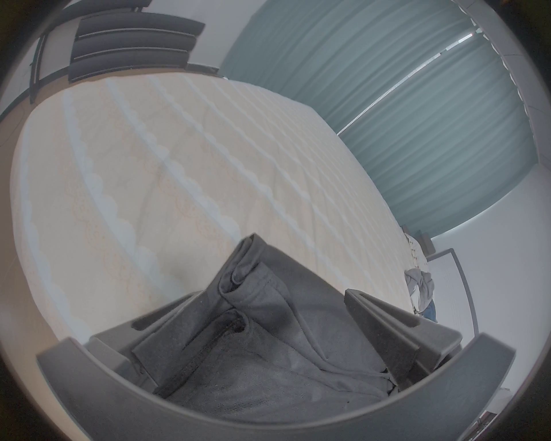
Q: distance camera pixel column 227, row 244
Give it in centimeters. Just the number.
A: 13.8
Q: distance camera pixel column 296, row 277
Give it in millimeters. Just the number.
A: 157
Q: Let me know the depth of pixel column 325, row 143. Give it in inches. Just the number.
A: 22.8
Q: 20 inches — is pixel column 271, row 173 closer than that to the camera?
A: yes
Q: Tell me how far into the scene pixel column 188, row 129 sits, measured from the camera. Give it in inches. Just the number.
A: 6.6
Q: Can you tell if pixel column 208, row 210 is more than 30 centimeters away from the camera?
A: no
